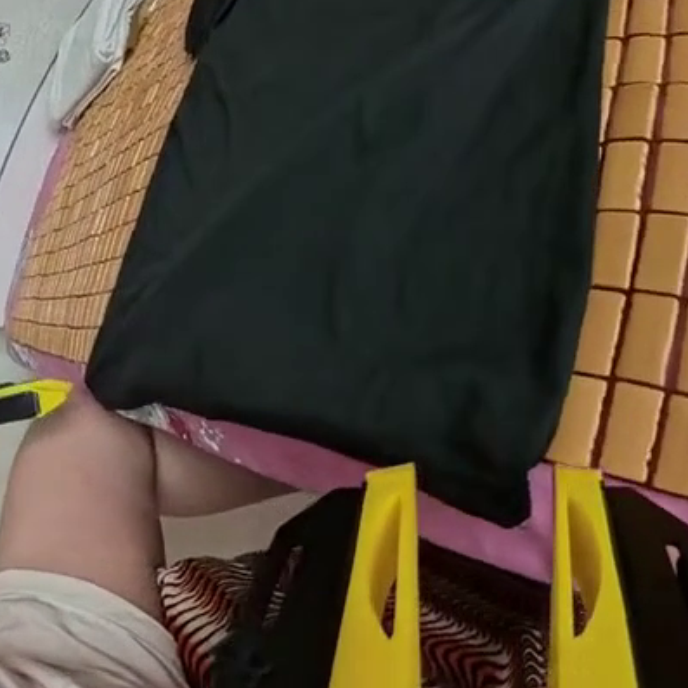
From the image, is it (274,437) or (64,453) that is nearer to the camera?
(274,437)

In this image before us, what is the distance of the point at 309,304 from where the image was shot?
1.080 ft

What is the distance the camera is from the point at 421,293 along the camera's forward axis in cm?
27.2

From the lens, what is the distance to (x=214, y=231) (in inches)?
16.86

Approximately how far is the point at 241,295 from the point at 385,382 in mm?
158

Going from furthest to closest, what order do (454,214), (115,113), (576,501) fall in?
(115,113), (454,214), (576,501)

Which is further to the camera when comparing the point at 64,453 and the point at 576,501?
the point at 64,453

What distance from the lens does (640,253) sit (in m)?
0.20

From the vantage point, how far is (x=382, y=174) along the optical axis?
31.8cm

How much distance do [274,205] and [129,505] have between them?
0.34m

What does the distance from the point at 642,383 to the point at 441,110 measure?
217mm

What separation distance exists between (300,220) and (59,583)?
345 mm

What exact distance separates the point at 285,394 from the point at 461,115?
20.9cm

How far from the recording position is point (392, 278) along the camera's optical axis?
28.8 cm

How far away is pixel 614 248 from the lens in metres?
0.20

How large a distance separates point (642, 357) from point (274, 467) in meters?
0.26

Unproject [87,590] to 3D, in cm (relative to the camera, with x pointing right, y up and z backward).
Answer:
(-22.6, -18.3, -35.3)

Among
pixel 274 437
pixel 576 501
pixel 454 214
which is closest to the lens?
pixel 576 501

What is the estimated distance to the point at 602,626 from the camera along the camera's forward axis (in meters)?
0.06

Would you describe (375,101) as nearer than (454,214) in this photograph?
No

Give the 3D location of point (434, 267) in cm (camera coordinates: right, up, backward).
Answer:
(4.8, 4.3, -27.1)

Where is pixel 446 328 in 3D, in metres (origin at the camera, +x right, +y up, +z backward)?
(0.053, 0.009, -0.256)

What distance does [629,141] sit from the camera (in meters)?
0.21
